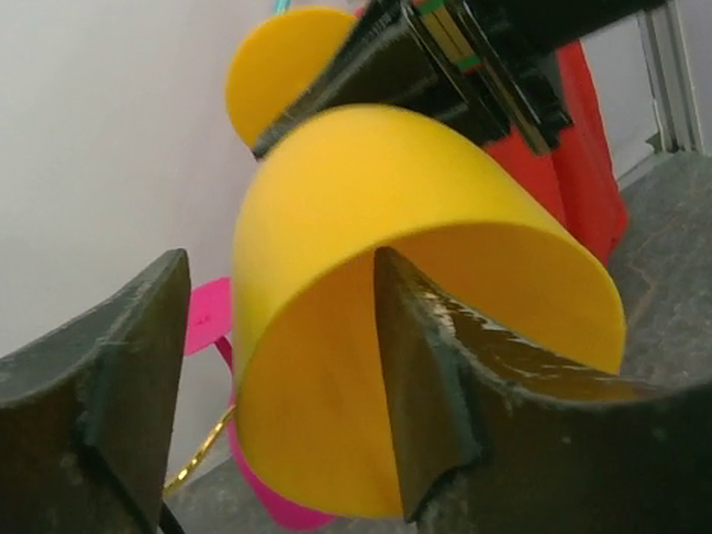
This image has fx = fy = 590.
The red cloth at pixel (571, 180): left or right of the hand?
right
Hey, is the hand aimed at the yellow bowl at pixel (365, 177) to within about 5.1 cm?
yes
